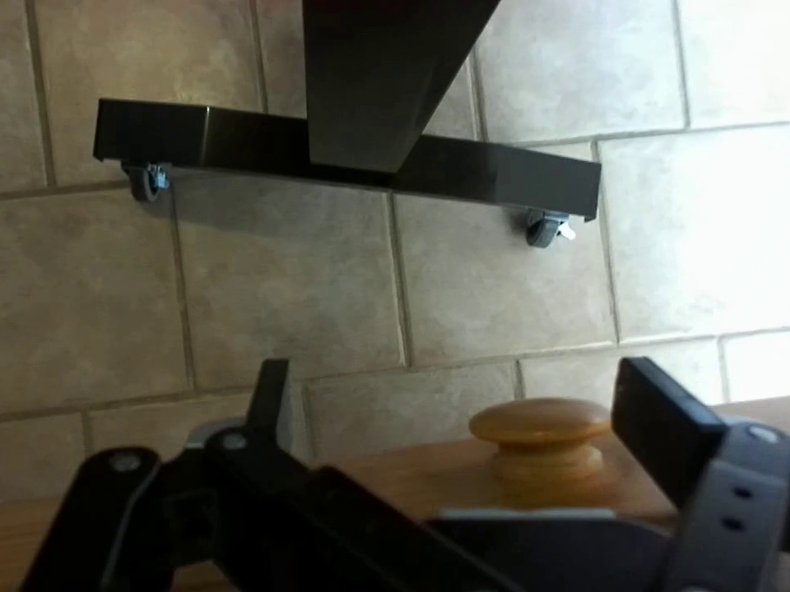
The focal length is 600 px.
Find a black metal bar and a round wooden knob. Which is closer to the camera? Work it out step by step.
Black metal bar: at (195, 136), depth ≈ 72.2 cm
Round wooden knob: at (546, 465), depth ≈ 17.7 cm
Compare the depths: 17.7 < 72.2
Answer: round wooden knob
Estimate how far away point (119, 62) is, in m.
0.881
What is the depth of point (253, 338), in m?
0.843
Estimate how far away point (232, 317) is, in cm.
84.4
